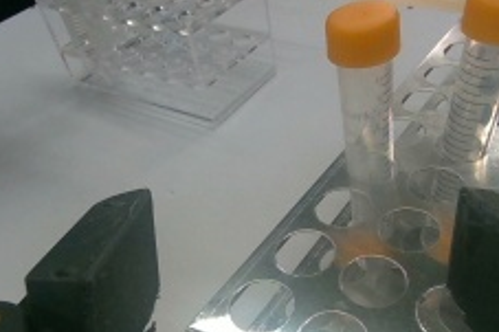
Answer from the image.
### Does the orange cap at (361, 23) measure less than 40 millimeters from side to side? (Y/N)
Y

